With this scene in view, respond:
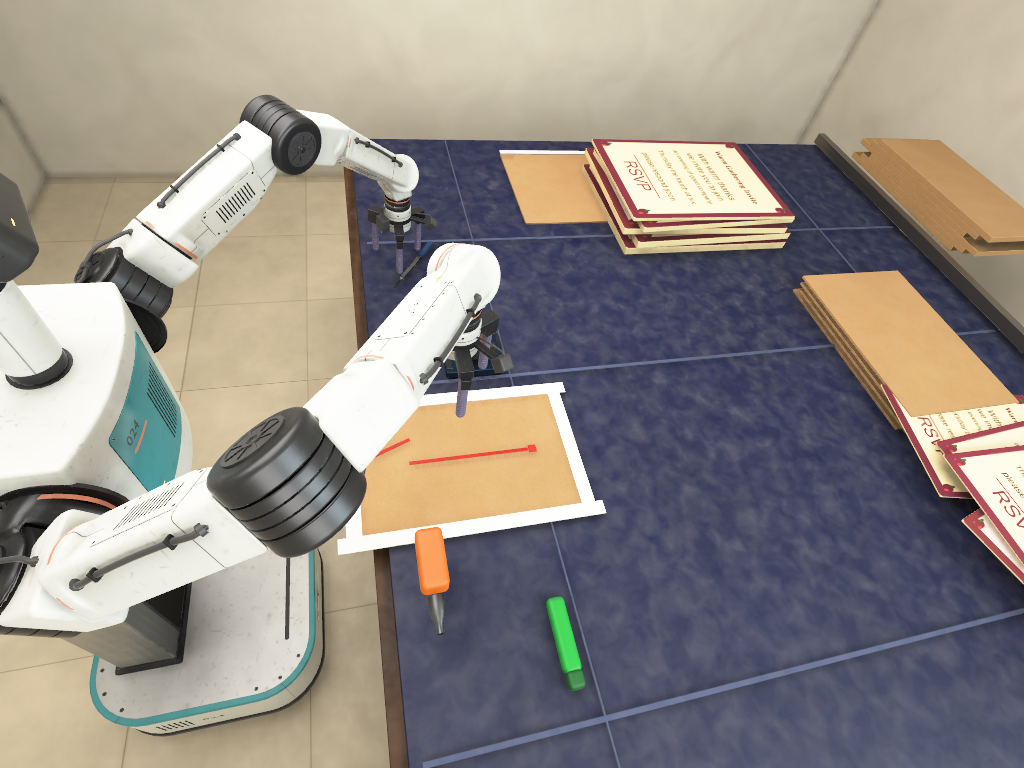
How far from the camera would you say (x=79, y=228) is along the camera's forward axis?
2507mm

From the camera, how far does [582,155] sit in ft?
6.659

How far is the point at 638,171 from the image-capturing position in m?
1.795

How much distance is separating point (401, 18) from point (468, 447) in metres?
2.231

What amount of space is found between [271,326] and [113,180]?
1.311 m

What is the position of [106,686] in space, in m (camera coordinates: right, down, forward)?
(-0.932, 0.695, 1.267)

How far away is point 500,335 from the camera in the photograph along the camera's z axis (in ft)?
4.711

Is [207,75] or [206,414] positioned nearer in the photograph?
[206,414]

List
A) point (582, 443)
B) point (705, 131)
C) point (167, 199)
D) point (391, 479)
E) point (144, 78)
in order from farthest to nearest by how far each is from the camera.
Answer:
point (705, 131), point (144, 78), point (582, 443), point (391, 479), point (167, 199)

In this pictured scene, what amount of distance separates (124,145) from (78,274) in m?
2.360

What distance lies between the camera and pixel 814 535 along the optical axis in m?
1.202

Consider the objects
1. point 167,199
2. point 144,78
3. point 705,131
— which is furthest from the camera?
point 705,131

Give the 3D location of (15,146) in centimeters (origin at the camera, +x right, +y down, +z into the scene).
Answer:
(-222.2, -106.3, 246.7)

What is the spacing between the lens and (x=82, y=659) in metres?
1.511

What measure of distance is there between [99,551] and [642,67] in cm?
319.7

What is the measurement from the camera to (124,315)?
755 millimetres

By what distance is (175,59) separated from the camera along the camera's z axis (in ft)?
7.934

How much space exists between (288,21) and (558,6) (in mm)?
1221

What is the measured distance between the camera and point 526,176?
6.213 feet

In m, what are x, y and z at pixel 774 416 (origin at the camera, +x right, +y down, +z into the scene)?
(0.664, 0.082, 1.395)

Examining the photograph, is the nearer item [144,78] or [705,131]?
[144,78]

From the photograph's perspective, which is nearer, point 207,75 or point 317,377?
point 317,377

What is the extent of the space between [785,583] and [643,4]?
271.6 cm
